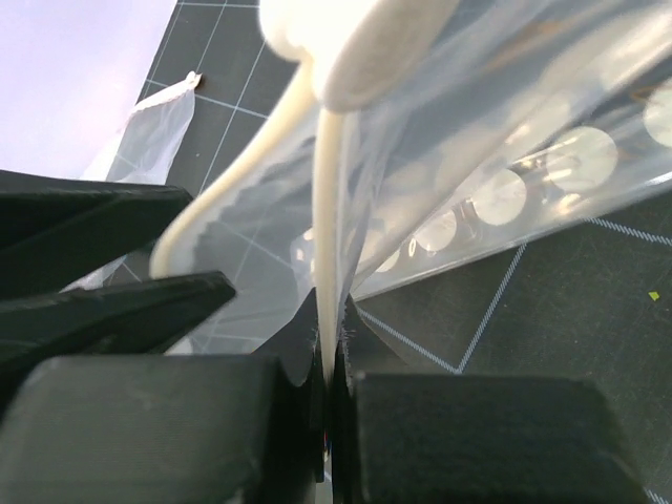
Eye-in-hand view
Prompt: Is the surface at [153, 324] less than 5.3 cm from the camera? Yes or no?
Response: No.

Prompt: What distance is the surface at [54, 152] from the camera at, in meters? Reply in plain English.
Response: The camera sees the surface at [54, 152] at a depth of 0.543 m.

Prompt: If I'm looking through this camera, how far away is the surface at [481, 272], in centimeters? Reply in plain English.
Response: The surface at [481, 272] appears at a camera distance of 24.1 cm.

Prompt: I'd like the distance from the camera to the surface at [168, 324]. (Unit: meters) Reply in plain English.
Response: The depth of the surface at [168, 324] is 0.127 m.

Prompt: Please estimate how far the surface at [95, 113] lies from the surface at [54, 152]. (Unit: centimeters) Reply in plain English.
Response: The distance of the surface at [95, 113] from the surface at [54, 152] is about 7.5 cm.

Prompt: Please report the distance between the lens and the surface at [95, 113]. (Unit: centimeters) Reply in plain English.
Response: In camera coordinates, the surface at [95, 113] has a depth of 55.7 cm.

